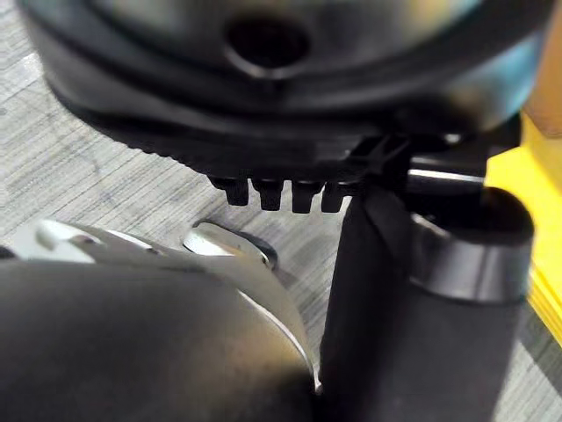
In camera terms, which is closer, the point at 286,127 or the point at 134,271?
the point at 286,127

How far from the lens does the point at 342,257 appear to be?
7.2cm

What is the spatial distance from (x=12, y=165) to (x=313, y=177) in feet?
2.53

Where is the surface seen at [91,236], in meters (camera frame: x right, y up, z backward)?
(-0.080, -0.005, -0.104)

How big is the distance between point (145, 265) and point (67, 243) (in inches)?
1.24

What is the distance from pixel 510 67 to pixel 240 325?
94 millimetres

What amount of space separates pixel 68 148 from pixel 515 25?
0.75 m

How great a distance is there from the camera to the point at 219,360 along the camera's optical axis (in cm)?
7.5

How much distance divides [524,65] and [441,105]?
0.042ft

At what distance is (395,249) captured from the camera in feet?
0.16

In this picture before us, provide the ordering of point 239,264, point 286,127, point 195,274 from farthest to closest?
1. point 239,264
2. point 195,274
3. point 286,127

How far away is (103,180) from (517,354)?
1.15 metres

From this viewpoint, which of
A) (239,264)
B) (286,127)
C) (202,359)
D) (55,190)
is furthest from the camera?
(55,190)

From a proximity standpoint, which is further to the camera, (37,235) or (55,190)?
(55,190)

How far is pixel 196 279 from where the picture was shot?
0.323ft

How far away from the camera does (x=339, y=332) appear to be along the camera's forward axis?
0.07 m

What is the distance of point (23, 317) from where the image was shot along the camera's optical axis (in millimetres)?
60

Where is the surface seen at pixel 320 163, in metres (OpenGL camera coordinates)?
(0.007, 0.016, -0.066)

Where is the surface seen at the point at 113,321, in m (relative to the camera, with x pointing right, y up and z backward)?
(-0.047, -0.025, -0.069)

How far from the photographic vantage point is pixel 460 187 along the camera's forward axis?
50mm

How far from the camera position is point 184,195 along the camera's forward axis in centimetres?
59.7

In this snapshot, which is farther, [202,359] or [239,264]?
[239,264]

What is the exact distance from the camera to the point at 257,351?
8.6cm
